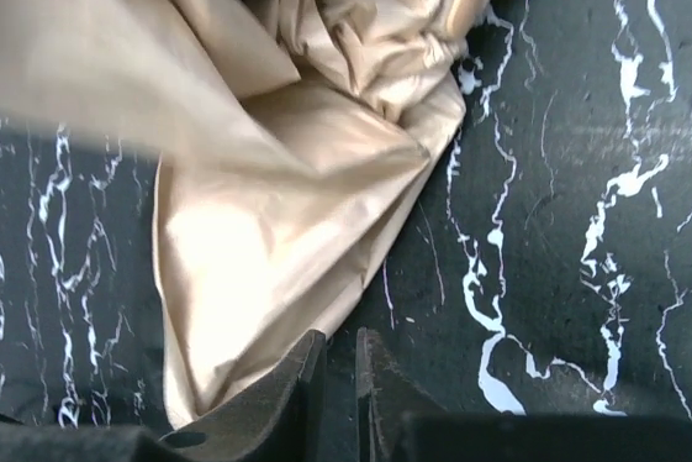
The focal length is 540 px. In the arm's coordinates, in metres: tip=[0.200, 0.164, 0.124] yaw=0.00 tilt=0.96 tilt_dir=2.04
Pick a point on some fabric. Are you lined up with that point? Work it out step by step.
Fabric: at (271, 78)
Spot straight below the gripper: (477, 305)
Error right in the image ≈ -0.044 m
Error up in the image ≈ 0.086 m
Image right, in the arm's axes = (cos(yaw), sin(yaw)) = (cos(0.00), sin(0.00)) = (1.000, 0.000)
Image up, in the arm's axes = (-sin(yaw), cos(yaw)) = (0.000, 1.000)
Move = error right × image right + error up × image up = -0.044 × (1.000, 0.000) + 0.086 × (0.000, 1.000) = (-0.044, 0.086) m
Goal = tip + move = (0.200, 0.164) + (-0.044, 0.086) = (0.156, 0.250) m
Length of the move = √((-0.044)² + 0.086²) = 0.097 m
Lined up (within 0.02 m)? 0.097 ≥ 0.02, so no
